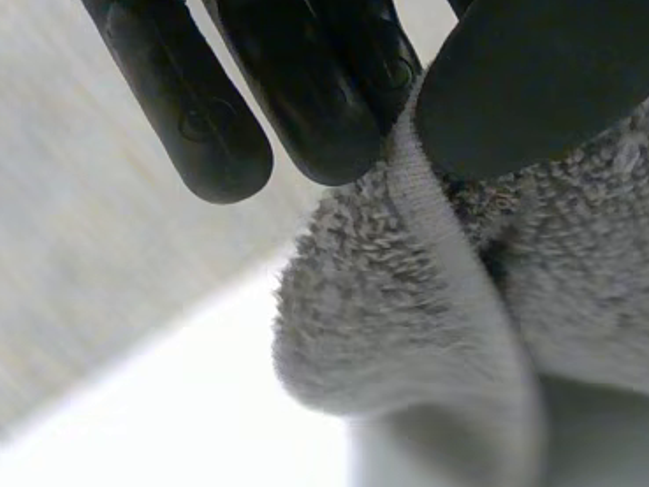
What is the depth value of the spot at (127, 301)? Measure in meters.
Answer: Somewhere near 0.634 m.
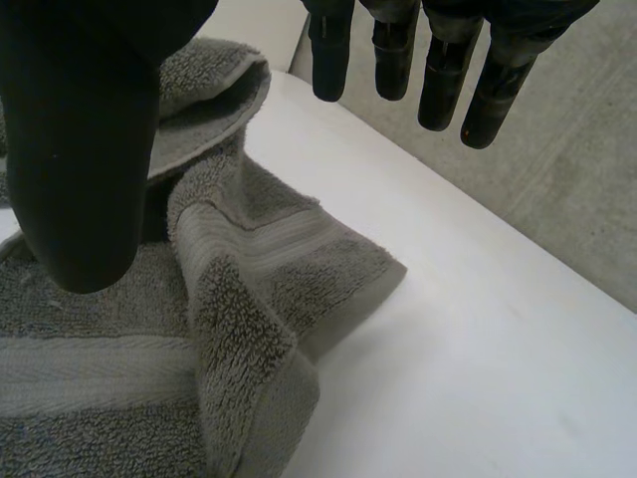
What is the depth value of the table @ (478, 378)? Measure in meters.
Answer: Somewhere near 0.269 m.
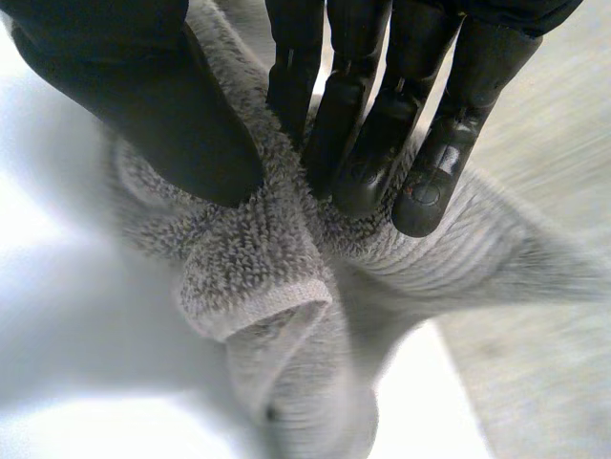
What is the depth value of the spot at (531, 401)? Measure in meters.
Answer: Somewhere near 0.524 m.
